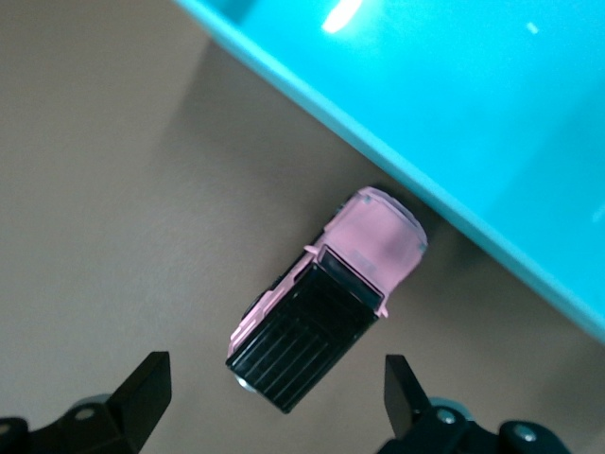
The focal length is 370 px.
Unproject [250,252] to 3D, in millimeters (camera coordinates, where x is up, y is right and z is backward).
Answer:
(-14, -31, -214)

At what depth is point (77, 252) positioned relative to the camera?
0.215 meters

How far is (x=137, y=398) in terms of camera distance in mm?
121

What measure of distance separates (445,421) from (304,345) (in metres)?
0.087

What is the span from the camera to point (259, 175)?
0.209m

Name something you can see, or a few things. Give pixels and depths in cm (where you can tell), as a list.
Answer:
- teal plastic bin (492,143)
- small boxy pink jeep toy (326,306): 17.6 cm

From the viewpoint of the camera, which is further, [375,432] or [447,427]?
[375,432]

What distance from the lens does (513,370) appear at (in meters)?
0.217

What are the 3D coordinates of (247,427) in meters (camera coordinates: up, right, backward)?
(-0.123, -0.036, -0.224)

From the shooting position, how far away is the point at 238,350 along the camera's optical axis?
0.591ft

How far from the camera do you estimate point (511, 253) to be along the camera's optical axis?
0.547 feet

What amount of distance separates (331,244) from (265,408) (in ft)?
0.380

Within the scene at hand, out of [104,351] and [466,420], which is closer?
[466,420]

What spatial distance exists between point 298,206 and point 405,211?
6.0 cm

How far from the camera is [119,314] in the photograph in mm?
220

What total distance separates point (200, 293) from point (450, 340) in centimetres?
15.1

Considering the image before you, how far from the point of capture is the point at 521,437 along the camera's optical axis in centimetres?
9.3
